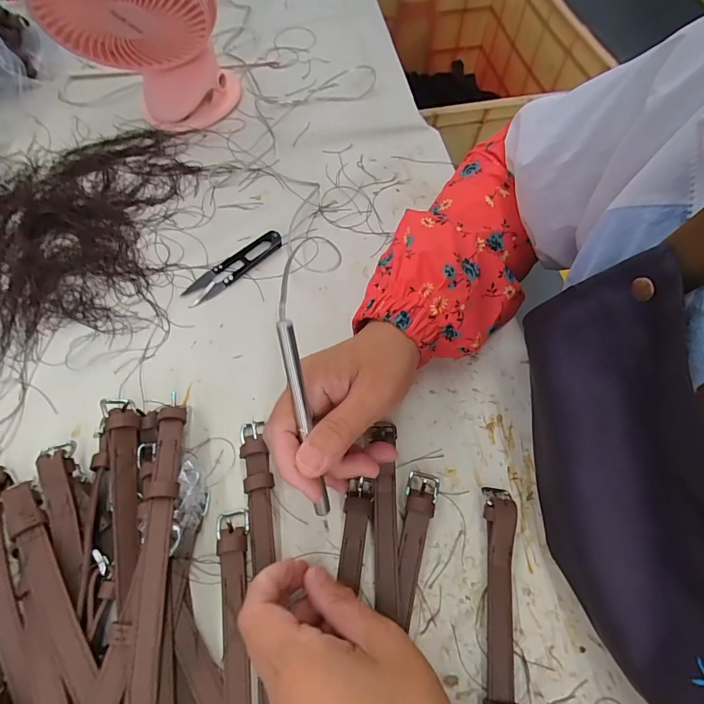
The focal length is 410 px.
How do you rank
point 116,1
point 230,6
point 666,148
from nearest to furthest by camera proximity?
point 666,148, point 116,1, point 230,6

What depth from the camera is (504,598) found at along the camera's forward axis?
0.846 feet

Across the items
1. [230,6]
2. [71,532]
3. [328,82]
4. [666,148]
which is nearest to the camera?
[666,148]

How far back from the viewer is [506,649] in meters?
0.248

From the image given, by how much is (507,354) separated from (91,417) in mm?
334

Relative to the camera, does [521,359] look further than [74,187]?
No

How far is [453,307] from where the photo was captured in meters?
0.280

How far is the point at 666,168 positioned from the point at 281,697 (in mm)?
318

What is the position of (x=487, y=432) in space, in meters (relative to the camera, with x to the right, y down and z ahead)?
(0.103, 0.061, 0.311)

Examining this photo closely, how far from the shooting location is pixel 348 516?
280mm

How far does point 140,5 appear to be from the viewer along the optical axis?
12.95 inches

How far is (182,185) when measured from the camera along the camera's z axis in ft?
1.350

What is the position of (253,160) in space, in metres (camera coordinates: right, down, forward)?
(-0.102, -0.197, 0.422)

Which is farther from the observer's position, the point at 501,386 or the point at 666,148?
the point at 501,386

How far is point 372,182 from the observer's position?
419mm

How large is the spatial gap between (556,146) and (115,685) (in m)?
0.406

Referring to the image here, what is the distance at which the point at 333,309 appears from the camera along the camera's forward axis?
36.6cm

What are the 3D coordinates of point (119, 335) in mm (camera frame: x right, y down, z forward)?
(-194, -14, 343)

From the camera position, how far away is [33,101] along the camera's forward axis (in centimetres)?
44.3

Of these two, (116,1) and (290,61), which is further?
(290,61)

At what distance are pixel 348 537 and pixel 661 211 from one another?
26.3 centimetres

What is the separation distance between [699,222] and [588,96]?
121 millimetres
